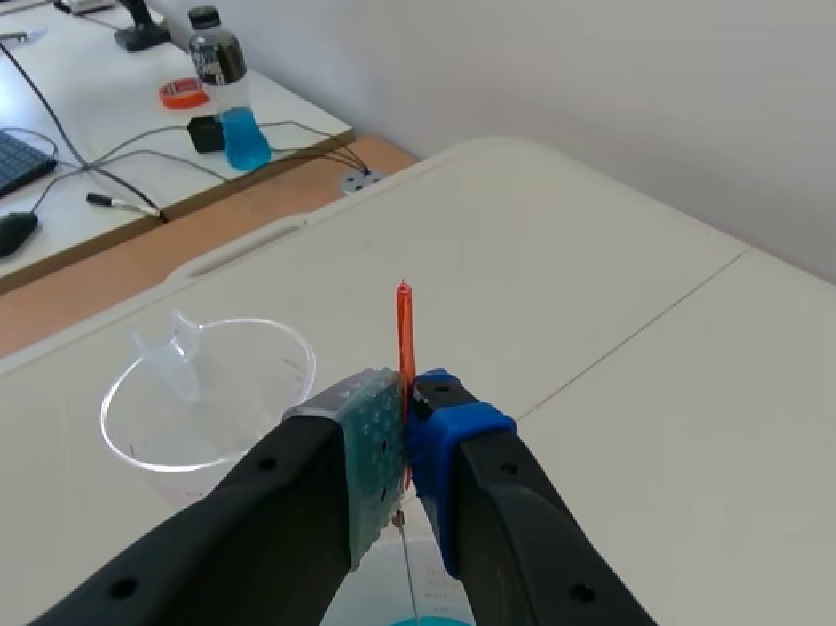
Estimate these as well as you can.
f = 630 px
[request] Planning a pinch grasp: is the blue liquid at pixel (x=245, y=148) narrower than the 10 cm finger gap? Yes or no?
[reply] yes
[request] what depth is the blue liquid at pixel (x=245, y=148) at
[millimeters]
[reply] about 986 mm
